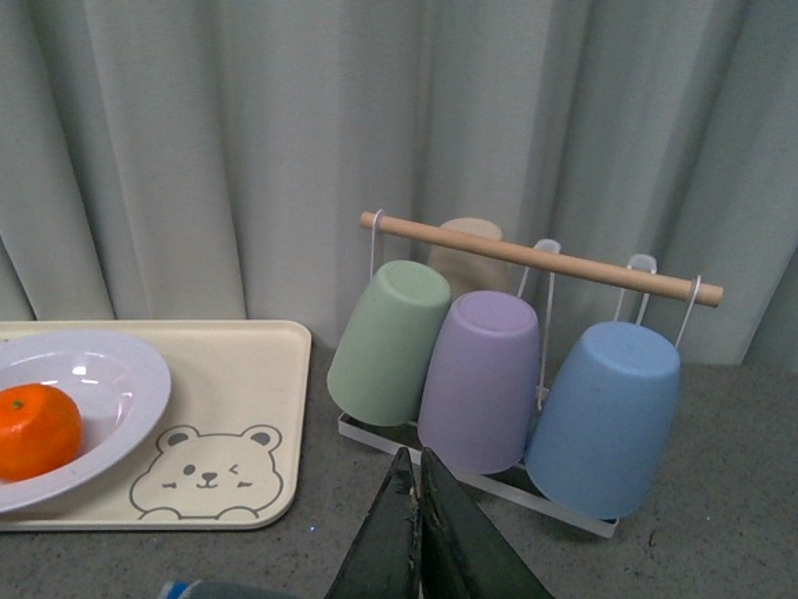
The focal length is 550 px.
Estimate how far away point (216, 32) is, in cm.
44.3
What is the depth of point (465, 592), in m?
0.067
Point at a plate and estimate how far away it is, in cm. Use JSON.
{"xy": [114, 374], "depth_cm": 51.0}
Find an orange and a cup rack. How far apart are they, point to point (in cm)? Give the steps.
Orange: pixel (25, 432), depth ≈ 38.7 cm
Cup rack: pixel (511, 484), depth ≈ 42.2 cm
Gap across the image ≈ 35.6 cm
Depth gap = 42.2 − 38.7 = 3.5 cm
Total distance = √(gap across the image² + depth gap²) = √(35.6² + 3.5²) = 35.8 cm
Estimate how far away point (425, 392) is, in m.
0.372
